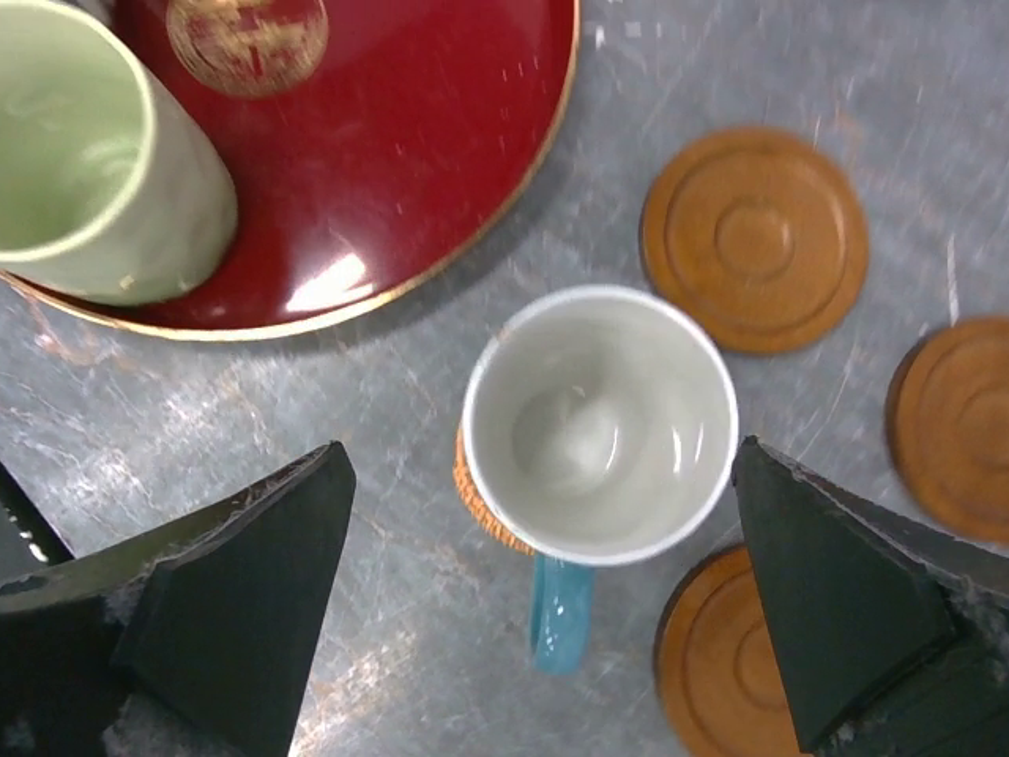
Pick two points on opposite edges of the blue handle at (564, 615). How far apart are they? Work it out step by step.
True size: about 1.9 cm
Edges: (532, 613), (590, 617)
Apparent size = sqrt((590 - 532)^2 + (617 - 613)^2) = 58 px
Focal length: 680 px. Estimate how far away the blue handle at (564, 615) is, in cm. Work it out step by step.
Depth = focal length * true size / apparent size = 680 * 1.9 / 58 = 22.3 cm
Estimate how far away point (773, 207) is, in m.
0.325
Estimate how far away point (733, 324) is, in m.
0.314
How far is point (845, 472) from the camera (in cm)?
32.2
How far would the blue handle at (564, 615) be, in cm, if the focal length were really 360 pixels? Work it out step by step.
Depth = focal length * true size / apparent size = 360 * 1.9 / 58 = 11.8 cm
